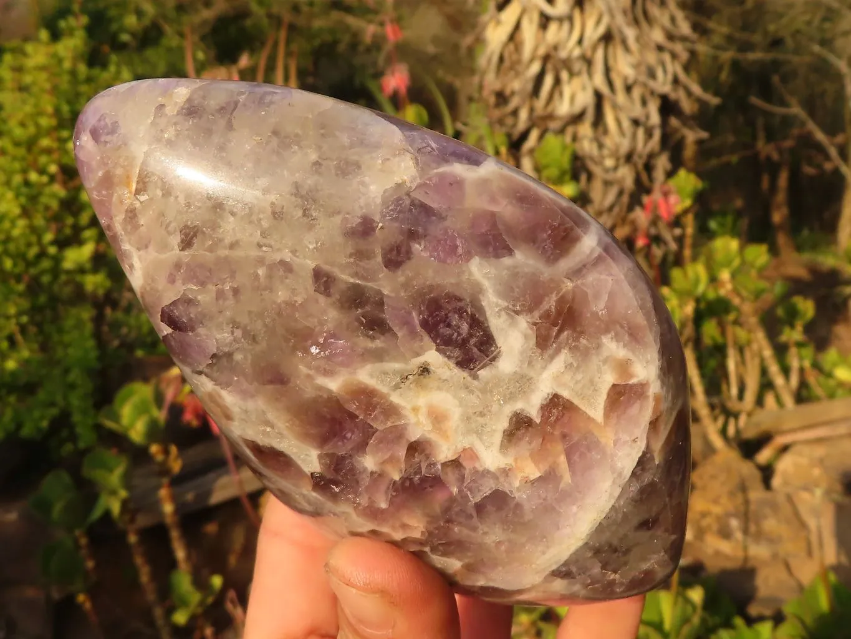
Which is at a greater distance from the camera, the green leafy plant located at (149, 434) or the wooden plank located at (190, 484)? wooden plank
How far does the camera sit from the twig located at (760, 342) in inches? 39.1
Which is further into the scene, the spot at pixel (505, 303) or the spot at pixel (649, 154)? spot at pixel (649, 154)
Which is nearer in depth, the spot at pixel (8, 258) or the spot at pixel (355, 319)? spot at pixel (355, 319)
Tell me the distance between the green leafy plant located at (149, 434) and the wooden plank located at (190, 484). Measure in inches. 9.8
